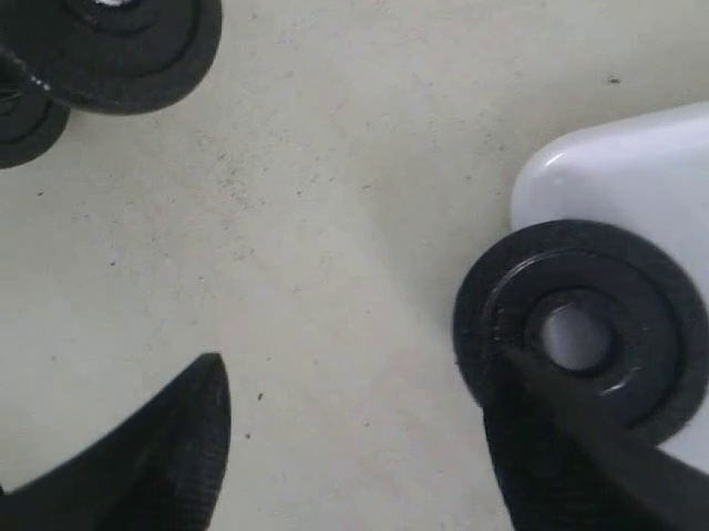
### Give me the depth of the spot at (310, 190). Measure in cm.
26.8 cm

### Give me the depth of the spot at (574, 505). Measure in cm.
7.2 cm

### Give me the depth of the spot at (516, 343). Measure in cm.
21.0 cm

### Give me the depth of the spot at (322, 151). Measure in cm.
26.5 cm

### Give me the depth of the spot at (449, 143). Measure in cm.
24.4 cm

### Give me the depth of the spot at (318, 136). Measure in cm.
26.6 cm

